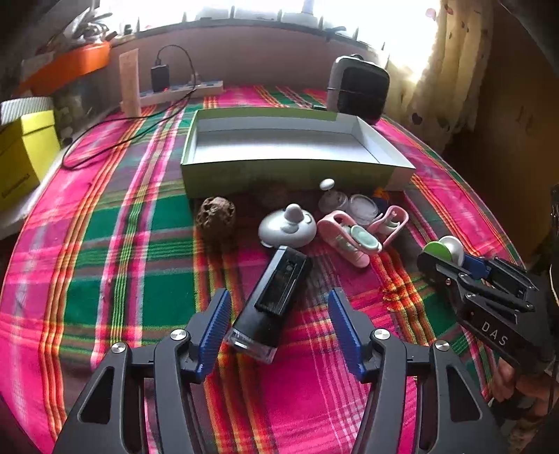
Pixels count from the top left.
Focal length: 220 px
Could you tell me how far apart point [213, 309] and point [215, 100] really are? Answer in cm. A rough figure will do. 43
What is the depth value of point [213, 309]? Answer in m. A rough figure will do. 0.09
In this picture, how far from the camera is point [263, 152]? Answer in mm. 232
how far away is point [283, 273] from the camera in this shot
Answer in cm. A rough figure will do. 11
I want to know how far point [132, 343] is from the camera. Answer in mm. 95
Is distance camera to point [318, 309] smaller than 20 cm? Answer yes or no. yes
